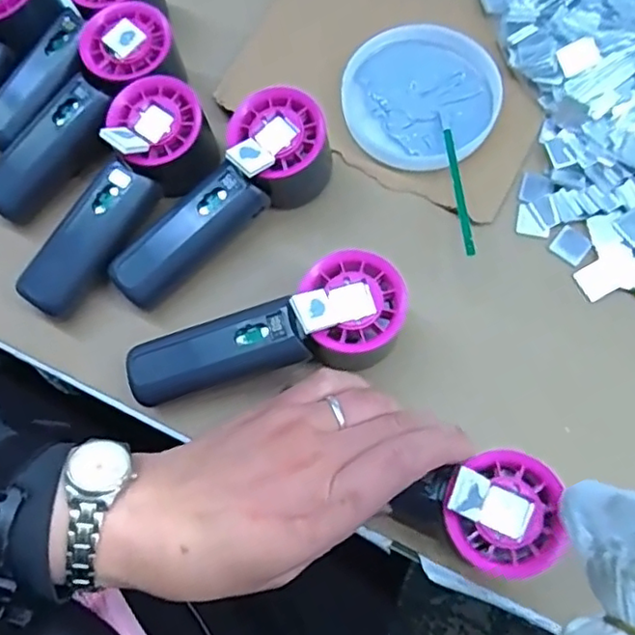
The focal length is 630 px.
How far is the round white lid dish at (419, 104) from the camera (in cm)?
41.3
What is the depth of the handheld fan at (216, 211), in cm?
38.3
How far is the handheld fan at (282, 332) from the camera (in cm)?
34.5
